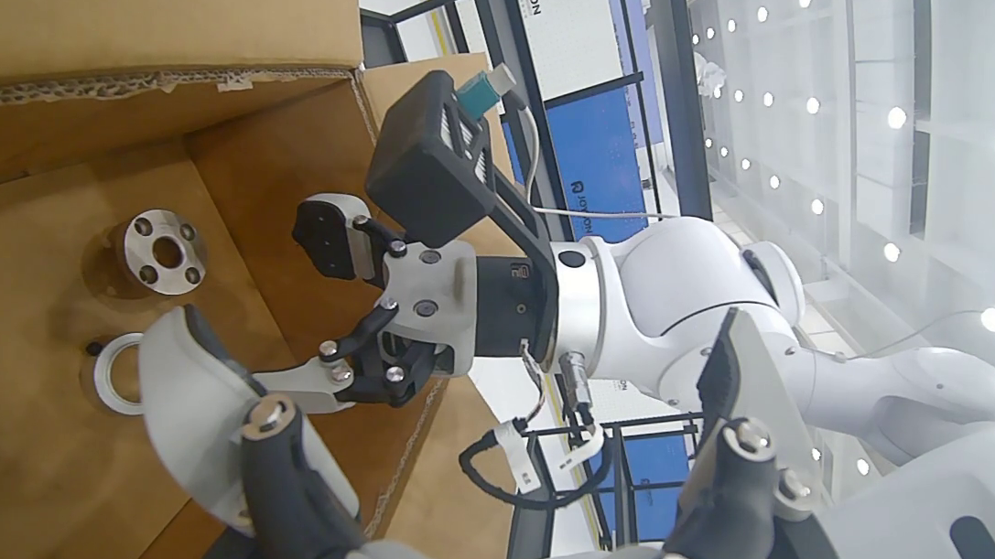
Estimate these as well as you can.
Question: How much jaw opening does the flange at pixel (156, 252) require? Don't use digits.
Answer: five centimetres

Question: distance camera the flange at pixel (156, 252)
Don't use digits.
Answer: twenty-seven centimetres

